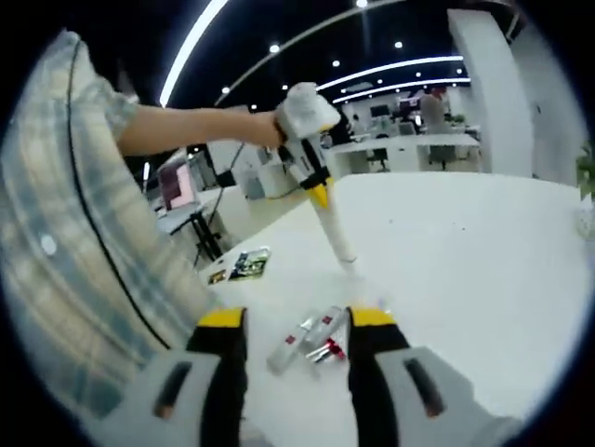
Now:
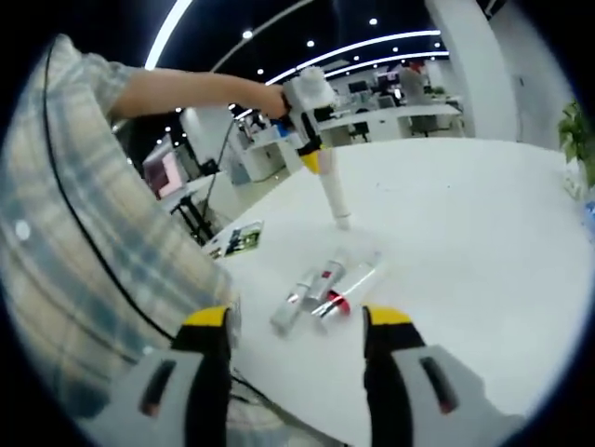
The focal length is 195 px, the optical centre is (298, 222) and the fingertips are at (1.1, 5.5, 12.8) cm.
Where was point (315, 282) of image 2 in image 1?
[315, 326]
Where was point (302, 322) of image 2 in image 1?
[298, 364]
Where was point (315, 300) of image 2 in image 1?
[313, 344]
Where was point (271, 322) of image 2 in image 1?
[267, 360]
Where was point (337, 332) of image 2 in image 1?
[330, 379]
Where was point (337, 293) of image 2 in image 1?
[335, 342]
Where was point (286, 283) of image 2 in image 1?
[287, 321]
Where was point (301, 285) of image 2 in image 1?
[300, 327]
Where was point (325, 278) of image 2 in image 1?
[326, 324]
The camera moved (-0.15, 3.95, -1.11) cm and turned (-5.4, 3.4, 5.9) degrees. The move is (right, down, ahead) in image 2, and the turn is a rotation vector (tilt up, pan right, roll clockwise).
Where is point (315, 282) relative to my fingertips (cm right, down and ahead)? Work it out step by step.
In image 1: (315, 326)
Lens distortion: too large to triangulate
Depth by eye ≈ 30.5 cm
Right of the camera ≈ 2.8 cm
Down from the camera ≈ 9.8 cm
From the fingertips = (right, down, depth) - fingertips = (2.8, 9.8, 30.5) - (1.1, 5.5, 12.8) = (1.7, 4.3, 17.7) cm
Would the fingertips close on that exact spot? no
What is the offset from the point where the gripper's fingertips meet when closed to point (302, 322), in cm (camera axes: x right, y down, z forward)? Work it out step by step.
In image 1: (298, 364)
Lens distortion: too large to triangulate
Depth by eye ≈ 27.5 cm
Right of the camera ≈ 0.7 cm
Down from the camera ≈ 15.7 cm
From the fingertips = (right, down, depth) - fingertips = (0.7, 15.7, 27.5) - (1.1, 5.5, 12.8) = (-0.4, 10.2, 14.7) cm
Would the fingertips close on that exact spot? no
